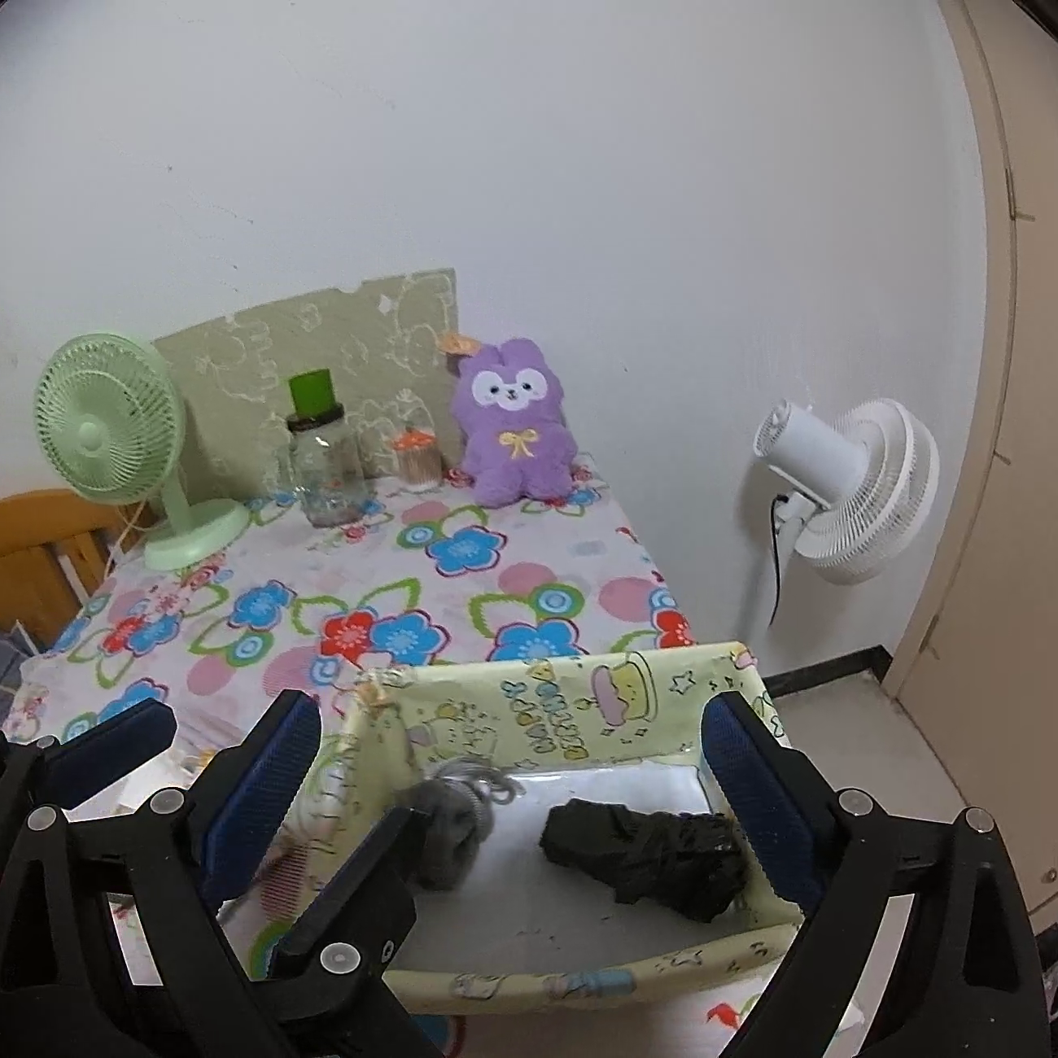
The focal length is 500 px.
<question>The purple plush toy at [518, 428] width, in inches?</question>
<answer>5.0 inches.</answer>
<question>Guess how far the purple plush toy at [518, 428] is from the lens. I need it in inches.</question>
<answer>22.3 inches.</answer>
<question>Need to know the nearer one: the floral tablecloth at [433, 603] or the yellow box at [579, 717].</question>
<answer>The yellow box.</answer>
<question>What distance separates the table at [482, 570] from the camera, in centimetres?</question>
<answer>48.1 centimetres.</answer>
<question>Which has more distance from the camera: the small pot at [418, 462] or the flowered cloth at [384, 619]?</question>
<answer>The small pot.</answer>
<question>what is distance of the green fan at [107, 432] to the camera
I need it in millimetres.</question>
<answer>399 millimetres.</answer>
